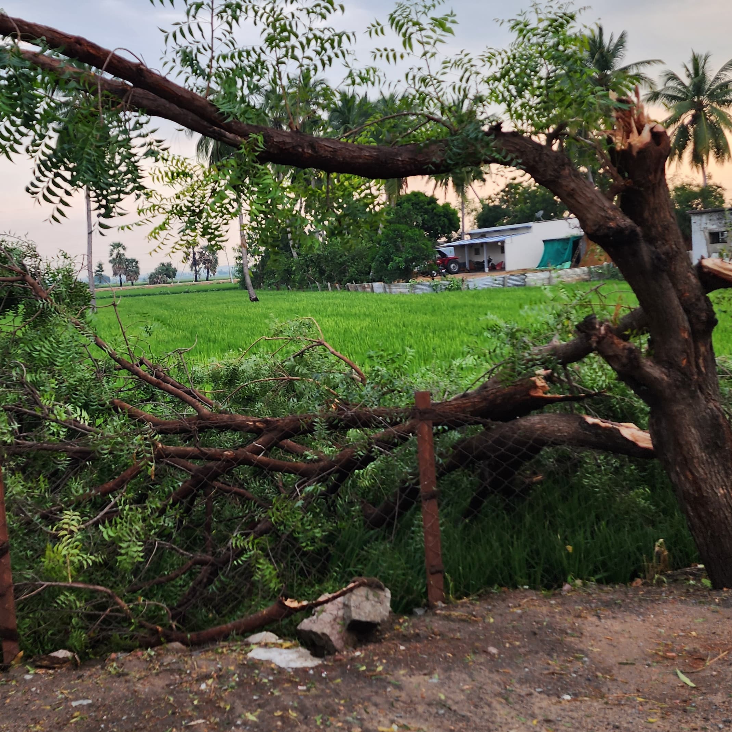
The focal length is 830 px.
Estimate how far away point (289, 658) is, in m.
4.277
